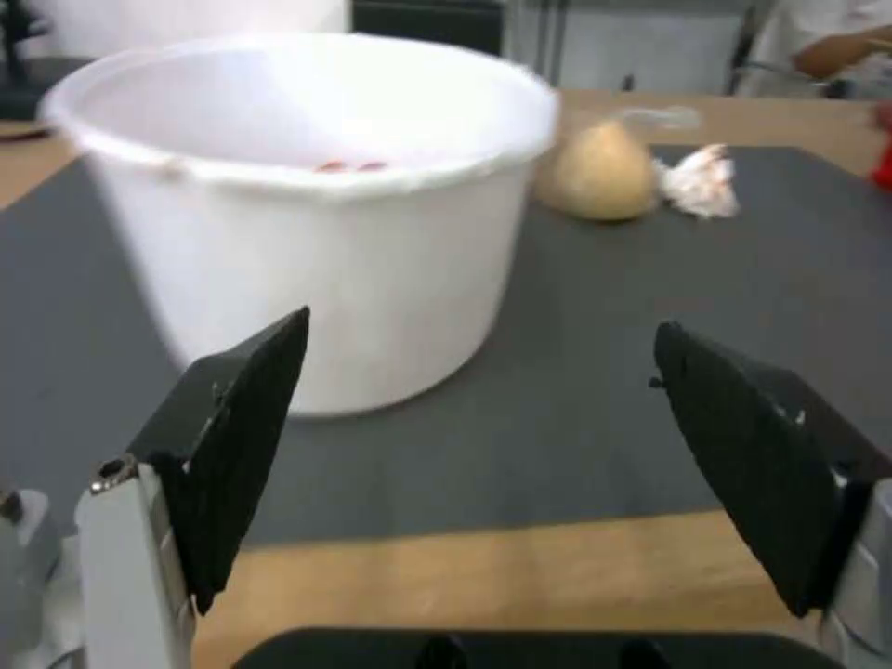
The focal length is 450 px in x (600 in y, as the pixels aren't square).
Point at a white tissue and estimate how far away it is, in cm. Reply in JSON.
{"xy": [698, 189], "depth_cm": 37.4}
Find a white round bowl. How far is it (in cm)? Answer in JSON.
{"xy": [205, 136], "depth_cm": 24.8}
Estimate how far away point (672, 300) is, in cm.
28.4
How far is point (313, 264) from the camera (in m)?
0.136
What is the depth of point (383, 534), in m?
0.160
